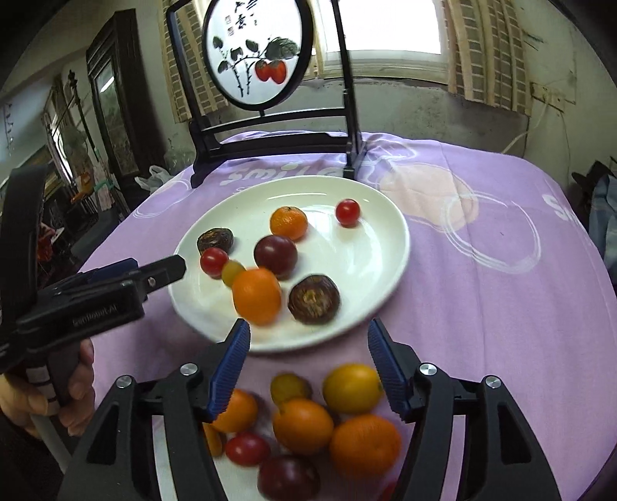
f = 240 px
| depth of the surface at <213, 270> | 23 centimetres |
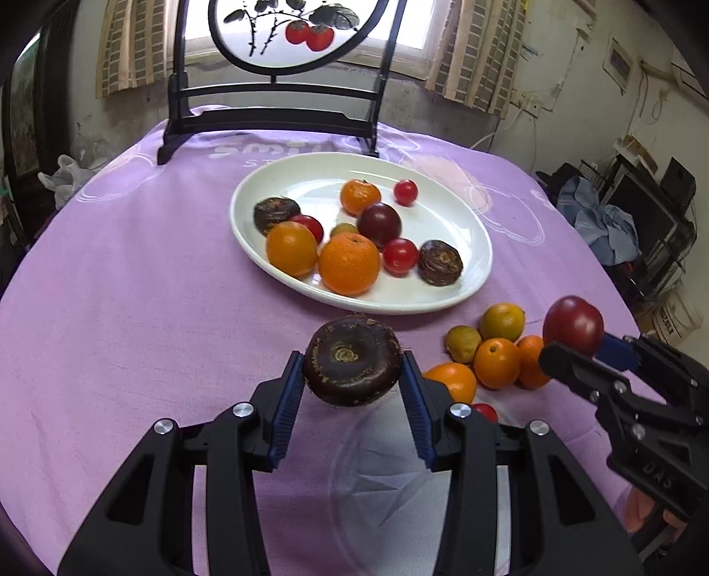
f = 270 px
| depth of the surface at <241, 418> | 7 centimetres |
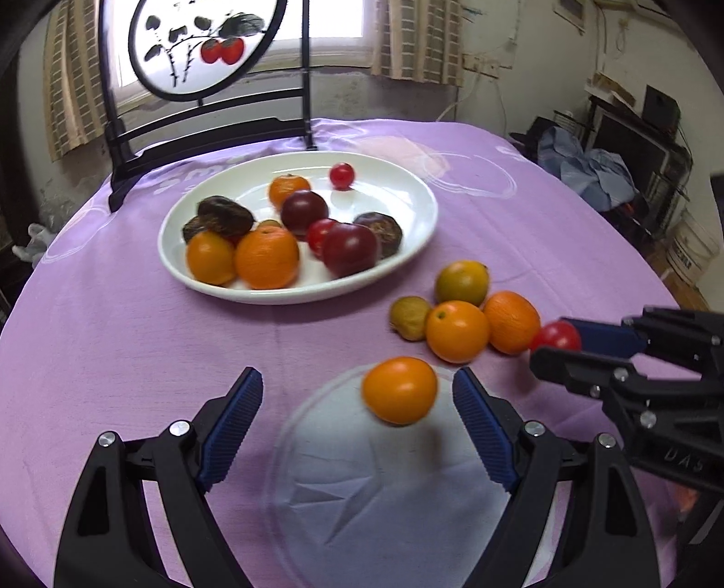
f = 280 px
| depth of the surface at <152, 342> | 16 centimetres |
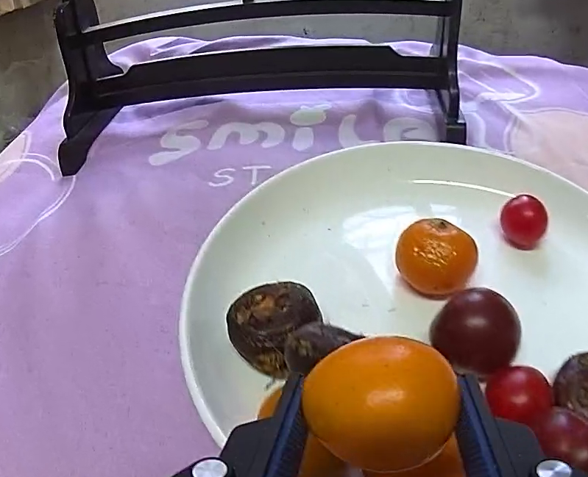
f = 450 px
| depth of the surface at <450, 412> | 10 centimetres |
